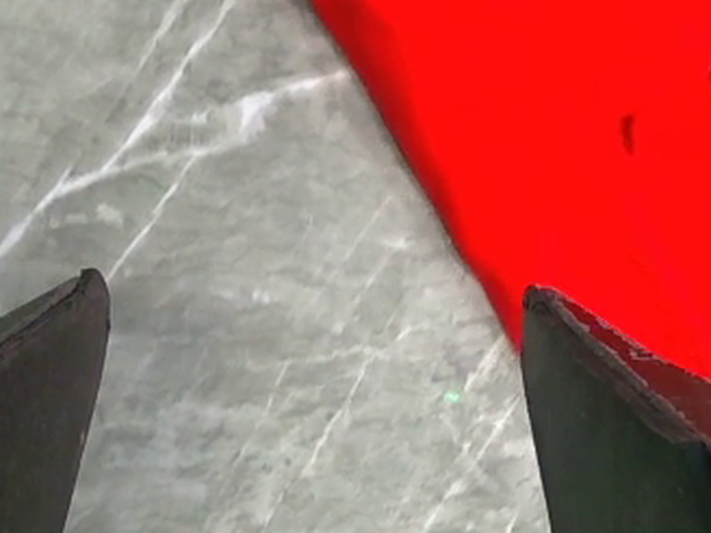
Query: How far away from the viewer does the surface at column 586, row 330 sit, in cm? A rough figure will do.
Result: 12 centimeters
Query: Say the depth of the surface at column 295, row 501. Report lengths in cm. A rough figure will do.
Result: 31 centimeters
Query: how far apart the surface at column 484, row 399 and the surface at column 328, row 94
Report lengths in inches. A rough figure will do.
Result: 6 inches
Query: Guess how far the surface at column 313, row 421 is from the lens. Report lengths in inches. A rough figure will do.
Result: 12 inches
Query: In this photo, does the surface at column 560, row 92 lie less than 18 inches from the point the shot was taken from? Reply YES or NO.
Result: YES
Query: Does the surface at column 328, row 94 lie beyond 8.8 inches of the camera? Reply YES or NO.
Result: YES
